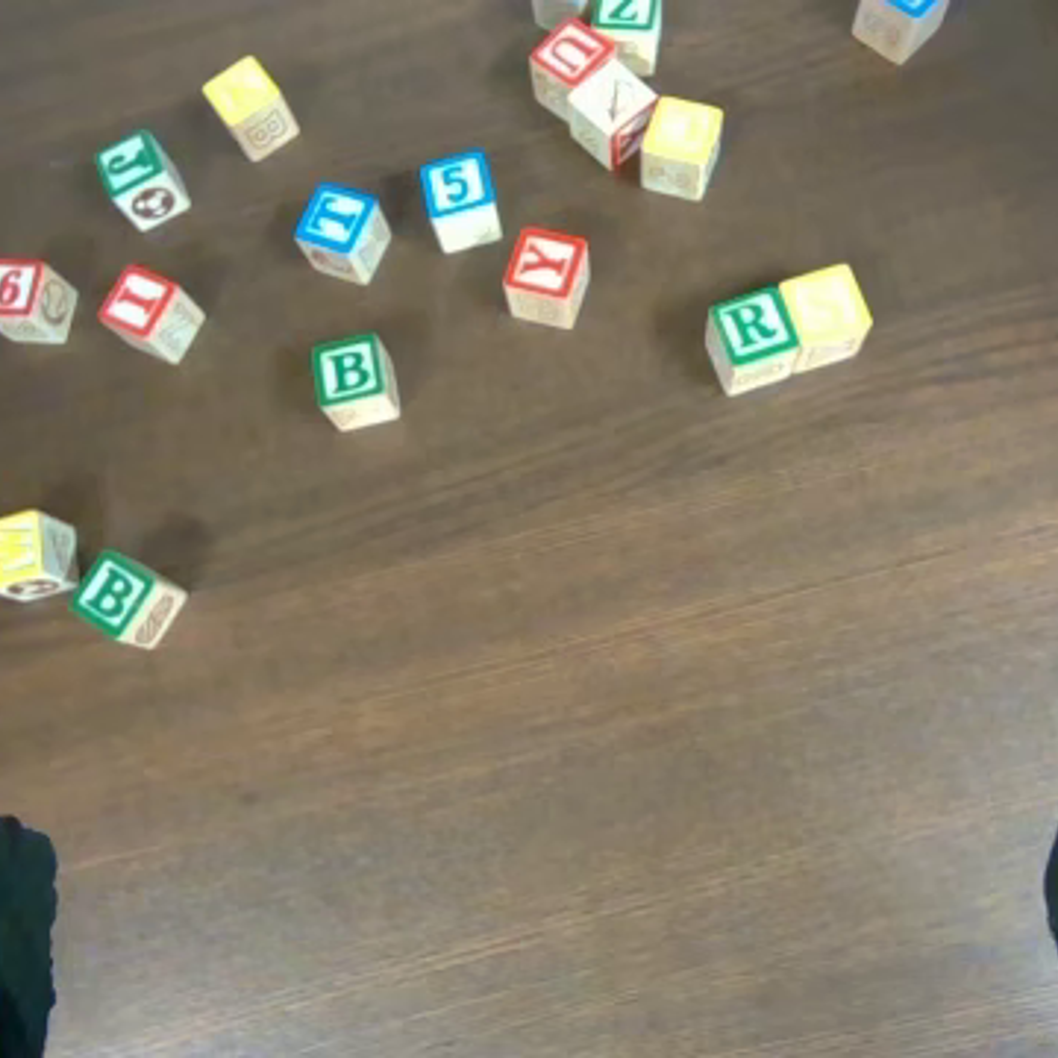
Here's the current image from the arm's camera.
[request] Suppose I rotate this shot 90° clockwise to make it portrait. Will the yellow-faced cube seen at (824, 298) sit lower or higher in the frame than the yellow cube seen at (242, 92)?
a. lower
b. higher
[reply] a.
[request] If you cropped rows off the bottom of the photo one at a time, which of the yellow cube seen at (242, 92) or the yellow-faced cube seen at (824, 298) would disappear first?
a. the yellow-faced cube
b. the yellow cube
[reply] a.
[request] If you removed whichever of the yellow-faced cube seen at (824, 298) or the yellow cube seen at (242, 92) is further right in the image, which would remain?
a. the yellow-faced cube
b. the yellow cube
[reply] b.
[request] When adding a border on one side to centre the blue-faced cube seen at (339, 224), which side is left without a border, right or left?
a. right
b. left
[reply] a.
